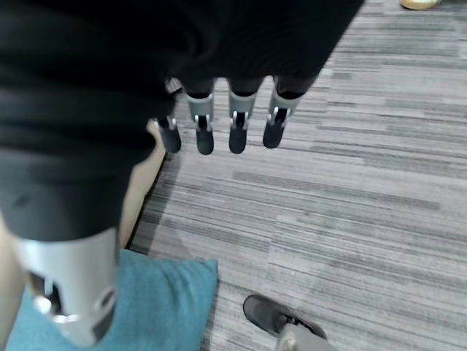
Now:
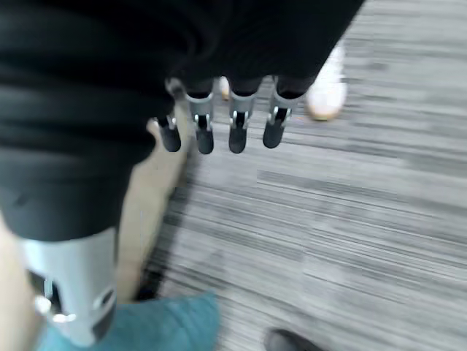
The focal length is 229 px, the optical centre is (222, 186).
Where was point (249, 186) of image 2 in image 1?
[222, 185]
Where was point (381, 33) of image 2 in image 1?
[345, 45]
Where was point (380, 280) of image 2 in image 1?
[338, 268]
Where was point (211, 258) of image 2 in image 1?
[185, 252]
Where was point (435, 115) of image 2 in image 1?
[392, 118]
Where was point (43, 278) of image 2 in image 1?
on the gripper
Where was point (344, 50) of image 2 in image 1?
hidden
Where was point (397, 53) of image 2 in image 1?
[359, 63]
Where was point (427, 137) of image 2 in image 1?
[384, 137]
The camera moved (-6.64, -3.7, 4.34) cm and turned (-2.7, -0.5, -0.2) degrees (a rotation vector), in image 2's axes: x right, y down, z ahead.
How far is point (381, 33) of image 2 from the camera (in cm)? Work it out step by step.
In image 1: (345, 45)
Lens distortion: small
Corrected for the turn = (345, 45) rotated by (2.7, 0.5, 0.2) degrees = (352, 29)
Disparity in x = 352 - 381 = -29 px
Pixels from centre = 352 - 222 = 130 px
Depth = (focal length · move right - pixels from centre · move ahead) / disparity = (229 · (-6.64) - 130 · 4.34) / (-29) = (-1520.56 - 564.2) / (-29) = -2084.76 / (-29) = 71.9 cm
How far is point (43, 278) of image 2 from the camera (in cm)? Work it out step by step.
In image 1: it moves with the camera, so can't triangulate
Depth ≈ 6.2 cm
